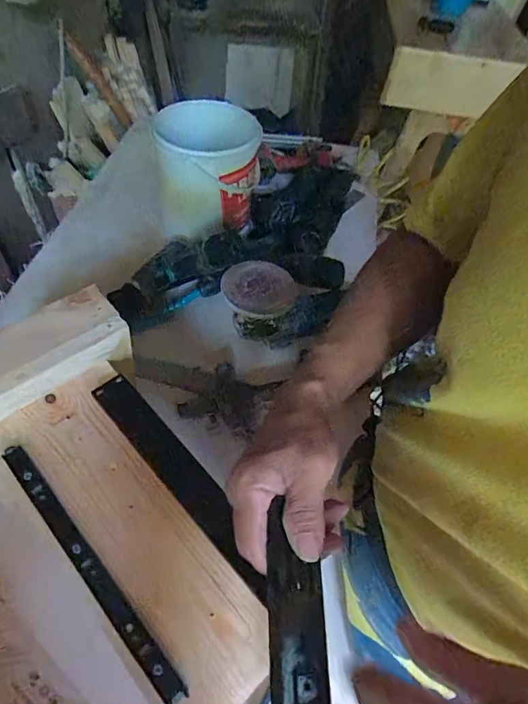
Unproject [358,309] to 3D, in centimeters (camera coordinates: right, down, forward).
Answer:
(7.8, -3.4, 36.4)

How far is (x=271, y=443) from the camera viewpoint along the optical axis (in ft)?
0.91

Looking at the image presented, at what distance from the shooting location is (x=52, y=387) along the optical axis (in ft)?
1.34

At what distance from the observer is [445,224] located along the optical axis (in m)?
0.37

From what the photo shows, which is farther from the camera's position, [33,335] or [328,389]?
[33,335]

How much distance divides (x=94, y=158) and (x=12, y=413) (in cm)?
111.5

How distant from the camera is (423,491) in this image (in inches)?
11.00

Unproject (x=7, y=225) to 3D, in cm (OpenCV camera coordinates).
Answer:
(-66.1, -32.3, 109.7)

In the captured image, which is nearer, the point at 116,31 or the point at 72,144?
the point at 72,144

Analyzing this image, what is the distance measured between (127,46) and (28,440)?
1505 millimetres

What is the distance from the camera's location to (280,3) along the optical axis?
203.2cm

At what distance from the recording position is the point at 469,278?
24.7 centimetres

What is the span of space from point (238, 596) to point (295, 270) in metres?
0.49

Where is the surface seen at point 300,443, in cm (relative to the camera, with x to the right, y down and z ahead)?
(2.2, 5.8, 27.1)

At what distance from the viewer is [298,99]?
6.748 ft

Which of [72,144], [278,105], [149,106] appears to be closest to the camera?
[72,144]

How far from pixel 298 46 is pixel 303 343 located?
1787 millimetres

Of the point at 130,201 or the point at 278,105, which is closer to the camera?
the point at 130,201

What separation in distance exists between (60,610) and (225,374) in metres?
0.35

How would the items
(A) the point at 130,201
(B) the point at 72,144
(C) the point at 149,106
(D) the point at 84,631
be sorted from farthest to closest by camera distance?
1. (C) the point at 149,106
2. (B) the point at 72,144
3. (A) the point at 130,201
4. (D) the point at 84,631

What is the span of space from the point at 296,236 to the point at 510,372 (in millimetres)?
606

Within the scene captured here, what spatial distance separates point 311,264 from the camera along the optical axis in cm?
70.8

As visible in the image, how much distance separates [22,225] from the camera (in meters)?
1.13
